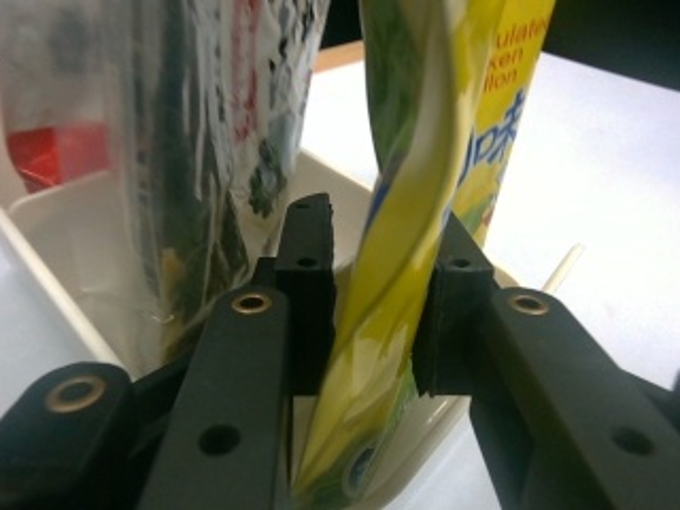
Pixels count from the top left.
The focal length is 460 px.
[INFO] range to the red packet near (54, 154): 184 mm.
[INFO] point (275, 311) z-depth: 75 mm.
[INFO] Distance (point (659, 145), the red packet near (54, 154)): 476 mm.
